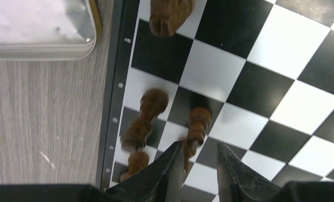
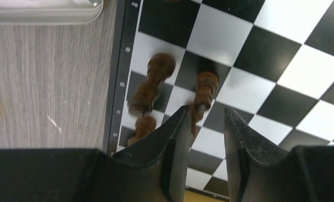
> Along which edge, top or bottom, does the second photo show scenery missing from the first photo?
Bottom.
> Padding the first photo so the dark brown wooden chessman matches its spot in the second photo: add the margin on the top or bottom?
Bottom.
